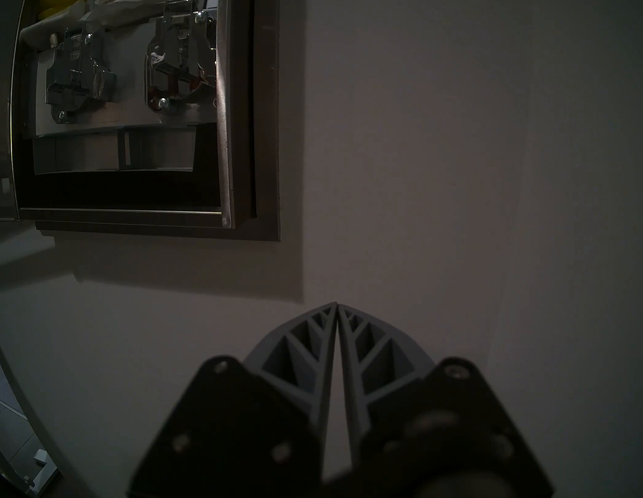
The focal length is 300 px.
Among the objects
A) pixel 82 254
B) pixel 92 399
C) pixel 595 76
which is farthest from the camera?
pixel 92 399

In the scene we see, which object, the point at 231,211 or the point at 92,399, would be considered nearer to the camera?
the point at 231,211

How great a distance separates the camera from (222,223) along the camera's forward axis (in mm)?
262

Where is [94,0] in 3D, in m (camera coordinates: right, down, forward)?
(-0.240, -0.252, 0.231)

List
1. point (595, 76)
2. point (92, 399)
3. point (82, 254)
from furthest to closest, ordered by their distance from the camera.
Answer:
point (92, 399)
point (82, 254)
point (595, 76)

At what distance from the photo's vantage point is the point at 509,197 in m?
0.28

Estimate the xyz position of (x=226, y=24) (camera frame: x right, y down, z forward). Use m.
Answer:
(-0.078, -0.178, 0.211)

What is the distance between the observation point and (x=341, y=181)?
29.4 cm

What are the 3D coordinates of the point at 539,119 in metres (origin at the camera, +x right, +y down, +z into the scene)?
(0.214, -0.126, 0.252)

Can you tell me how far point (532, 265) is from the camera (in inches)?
11.59

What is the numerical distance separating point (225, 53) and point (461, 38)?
214 millimetres

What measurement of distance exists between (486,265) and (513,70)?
7.87 inches

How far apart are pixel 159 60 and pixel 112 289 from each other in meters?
0.28

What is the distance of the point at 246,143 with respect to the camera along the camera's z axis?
0.28 meters

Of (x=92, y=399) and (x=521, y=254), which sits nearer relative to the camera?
(x=521, y=254)

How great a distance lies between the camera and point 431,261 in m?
0.31

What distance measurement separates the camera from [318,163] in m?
0.29

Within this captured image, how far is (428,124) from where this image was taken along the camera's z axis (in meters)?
0.27

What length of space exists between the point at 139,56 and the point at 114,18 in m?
0.05

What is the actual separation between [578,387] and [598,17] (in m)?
0.45

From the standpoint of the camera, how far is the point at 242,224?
1.005 feet

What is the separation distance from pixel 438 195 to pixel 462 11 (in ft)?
0.59

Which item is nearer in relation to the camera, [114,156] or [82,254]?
[114,156]
